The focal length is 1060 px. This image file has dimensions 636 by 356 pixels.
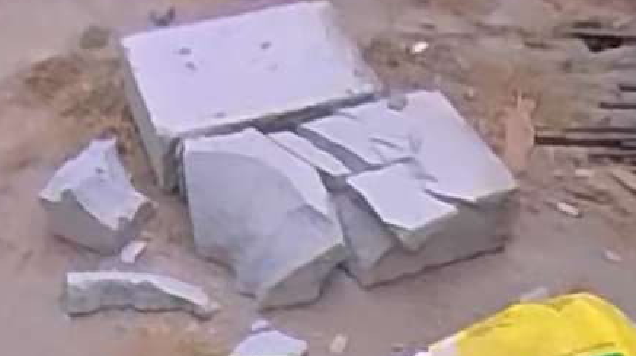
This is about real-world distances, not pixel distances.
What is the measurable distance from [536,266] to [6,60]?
2.532 feet

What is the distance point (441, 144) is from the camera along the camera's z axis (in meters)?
1.212

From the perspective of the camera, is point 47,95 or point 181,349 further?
point 47,95

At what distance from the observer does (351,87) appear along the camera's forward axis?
1.270m

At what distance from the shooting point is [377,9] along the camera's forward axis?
1.540 m

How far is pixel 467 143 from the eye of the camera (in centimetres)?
122.4

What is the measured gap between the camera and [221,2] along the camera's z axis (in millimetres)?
1571

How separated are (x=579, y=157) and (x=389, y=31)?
340 millimetres

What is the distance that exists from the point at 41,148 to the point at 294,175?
33.8 centimetres

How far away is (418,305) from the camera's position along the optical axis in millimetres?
1198

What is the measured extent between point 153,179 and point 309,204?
24.8cm

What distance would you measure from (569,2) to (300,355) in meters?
0.759

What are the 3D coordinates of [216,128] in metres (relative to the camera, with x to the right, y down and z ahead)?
(-0.115, -0.056, 1.197)

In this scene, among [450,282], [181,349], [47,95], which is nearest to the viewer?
[181,349]

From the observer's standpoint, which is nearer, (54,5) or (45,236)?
(45,236)

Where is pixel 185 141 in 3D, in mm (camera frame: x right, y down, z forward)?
(-149, -41, 1188)

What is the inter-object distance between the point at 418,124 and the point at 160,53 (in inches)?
13.46

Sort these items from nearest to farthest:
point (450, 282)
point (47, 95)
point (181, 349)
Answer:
point (181, 349)
point (450, 282)
point (47, 95)

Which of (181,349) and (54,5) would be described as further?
(54,5)

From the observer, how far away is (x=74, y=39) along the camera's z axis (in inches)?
57.16

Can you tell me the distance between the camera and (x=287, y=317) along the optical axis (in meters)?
1.139

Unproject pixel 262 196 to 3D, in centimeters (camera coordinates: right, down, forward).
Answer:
(-6.1, 2.1, 115.8)

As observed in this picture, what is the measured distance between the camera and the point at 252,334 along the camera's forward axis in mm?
1114
